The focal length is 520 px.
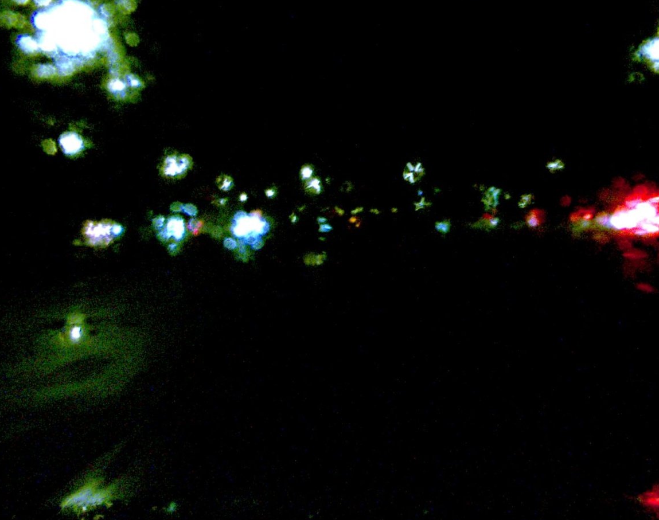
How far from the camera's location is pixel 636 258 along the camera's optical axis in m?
9.12

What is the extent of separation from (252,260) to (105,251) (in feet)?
32.9

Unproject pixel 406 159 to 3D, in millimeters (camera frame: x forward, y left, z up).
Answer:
(60592, -9210, 11990)

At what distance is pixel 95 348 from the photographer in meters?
7.27

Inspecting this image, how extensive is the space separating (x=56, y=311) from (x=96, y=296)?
1.87 metres

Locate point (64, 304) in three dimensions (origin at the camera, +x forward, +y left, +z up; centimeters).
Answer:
(1109, 521, -85)

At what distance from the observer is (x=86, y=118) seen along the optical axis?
2963 centimetres

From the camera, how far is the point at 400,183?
203ft

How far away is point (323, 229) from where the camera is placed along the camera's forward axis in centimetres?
3763

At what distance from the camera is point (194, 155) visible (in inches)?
788

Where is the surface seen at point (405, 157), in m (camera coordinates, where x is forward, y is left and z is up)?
(60.63, -9.20, 12.17)

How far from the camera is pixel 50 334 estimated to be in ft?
27.5

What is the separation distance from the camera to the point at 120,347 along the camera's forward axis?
726 centimetres

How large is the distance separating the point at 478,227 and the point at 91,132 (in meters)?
23.8

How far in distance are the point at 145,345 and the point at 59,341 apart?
4.30ft

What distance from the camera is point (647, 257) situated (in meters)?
9.10
